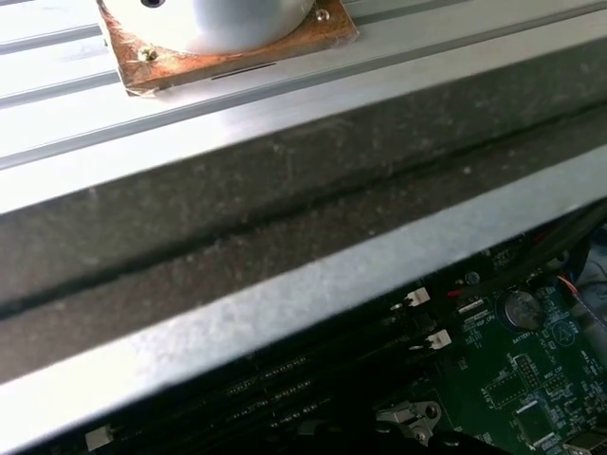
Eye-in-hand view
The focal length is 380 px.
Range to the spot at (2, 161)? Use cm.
Around 20.8 centimeters.

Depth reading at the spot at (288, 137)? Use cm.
It's about 3.7 centimeters away.

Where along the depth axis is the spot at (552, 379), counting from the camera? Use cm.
Looks like 18.6 centimeters.

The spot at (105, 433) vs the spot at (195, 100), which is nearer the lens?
The spot at (105, 433), it seems.

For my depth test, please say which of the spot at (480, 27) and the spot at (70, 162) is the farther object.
The spot at (480, 27), I'd say.

